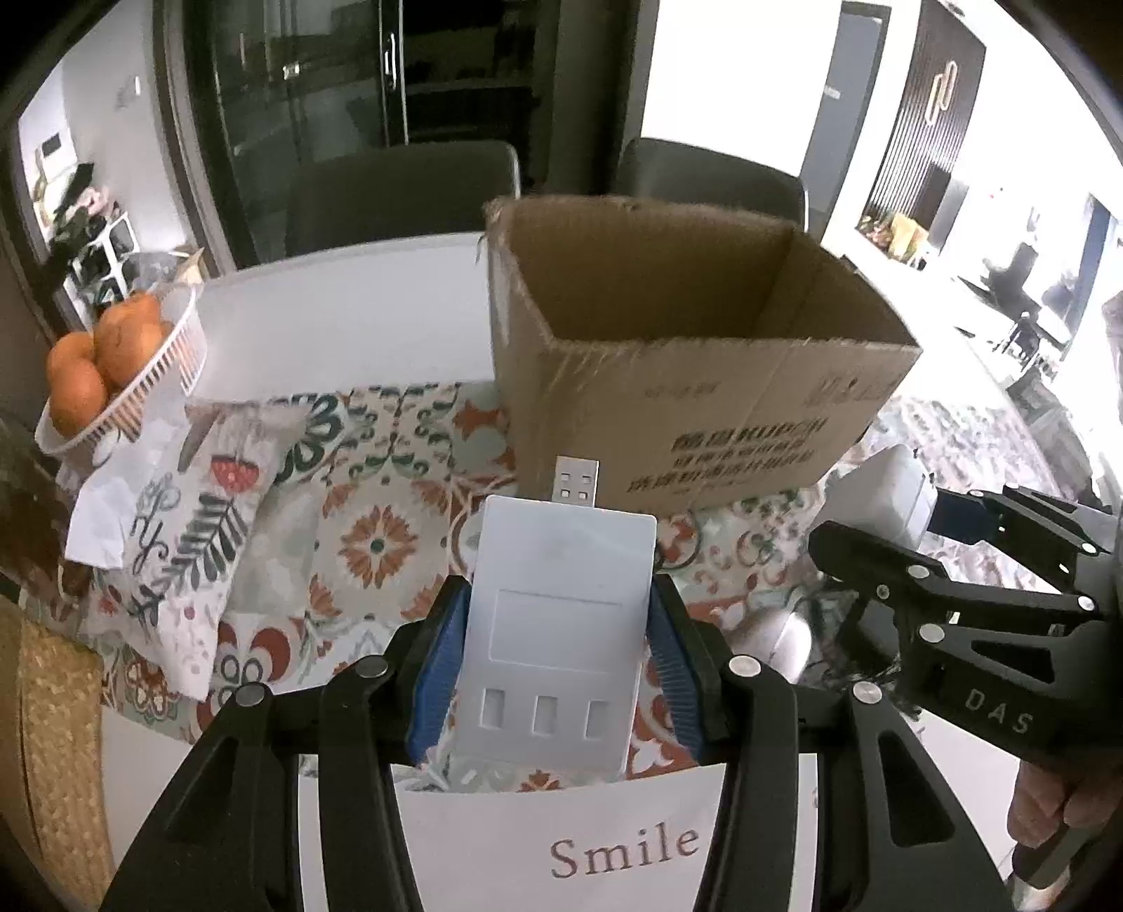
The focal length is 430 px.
1. What's the actual width across the flat white rectangular USB hub? Use cm. No need to be exact. Use a full sentence.
Measured across, the flat white rectangular USB hub comes to 5 cm.
2. the depth at the open brown cardboard box? Use cm. No need to be exact. Use a full sentence.
The distance between the camera and the open brown cardboard box comes out to 16 cm.
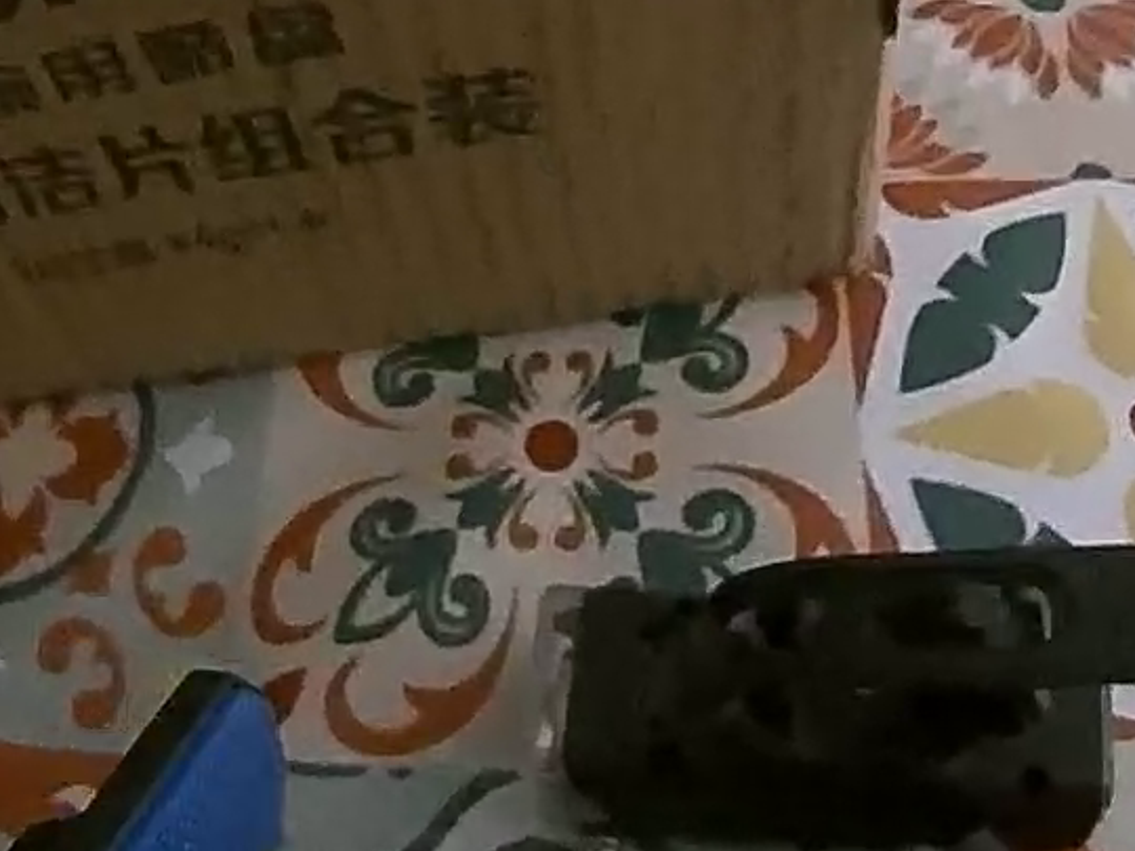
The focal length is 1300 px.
3. the depth at the black clip-like holder? Use cm. No need to be exact. Use a full sentence.
The distance between the camera and the black clip-like holder comes out to 14 cm.
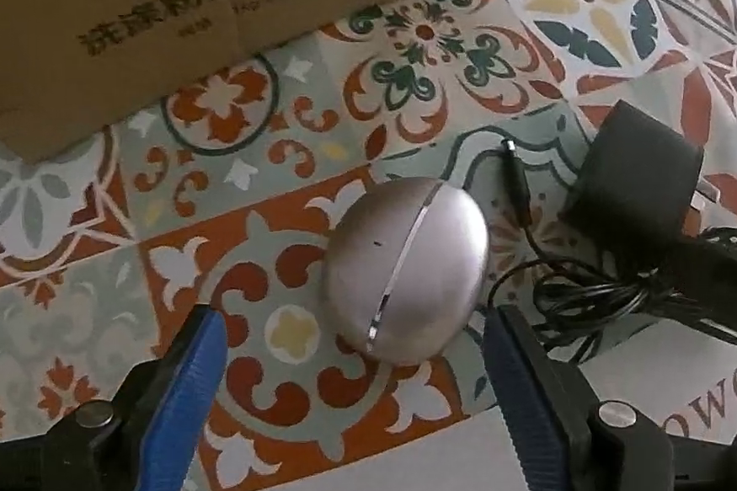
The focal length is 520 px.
4. the depth at the silver egg? Use cm. No need to be exact. Use a full sentence.
The distance between the camera and the silver egg comes out to 15 cm.
